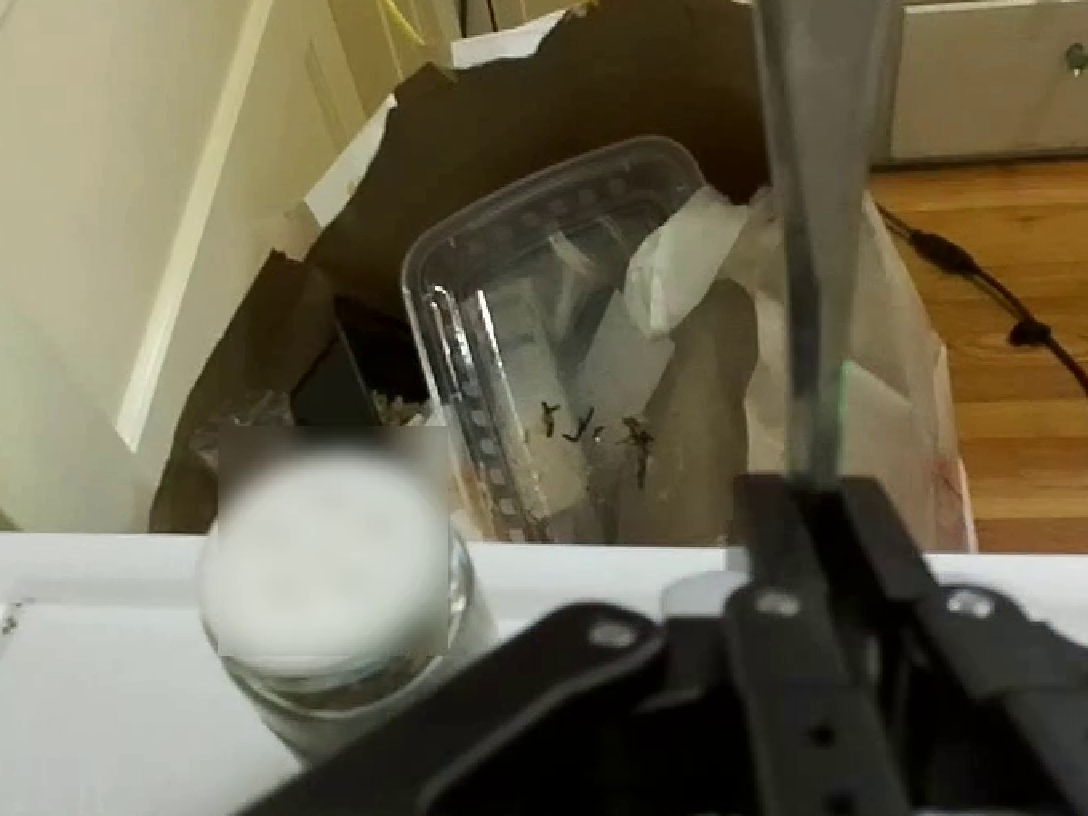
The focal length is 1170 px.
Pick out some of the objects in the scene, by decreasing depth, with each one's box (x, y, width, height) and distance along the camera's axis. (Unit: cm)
clear plastic container: [403, 136, 301, 406], 57.8 cm
glass jar: [198, 446, 296, 314], 17.8 cm

